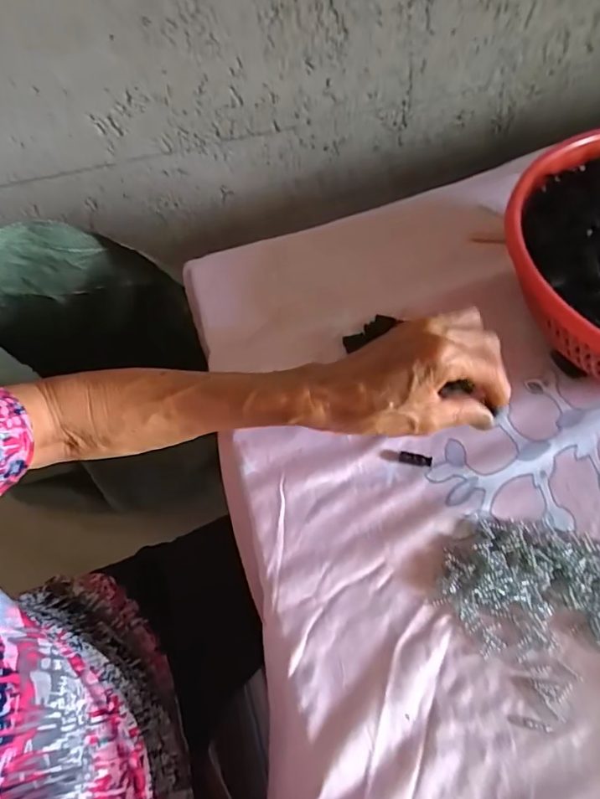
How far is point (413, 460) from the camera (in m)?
0.374
